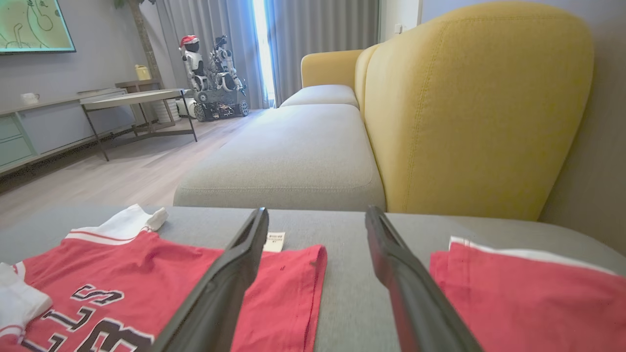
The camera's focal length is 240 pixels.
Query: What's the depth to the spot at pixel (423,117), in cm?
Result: Around 43.0 cm.
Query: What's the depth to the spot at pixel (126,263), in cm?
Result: Around 29.4 cm.
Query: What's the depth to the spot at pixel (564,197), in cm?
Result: Around 43.9 cm.
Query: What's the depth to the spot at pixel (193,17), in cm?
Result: Around 315.2 cm.
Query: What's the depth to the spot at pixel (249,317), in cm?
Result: Around 22.6 cm.
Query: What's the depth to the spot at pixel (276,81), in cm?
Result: Around 344.5 cm.
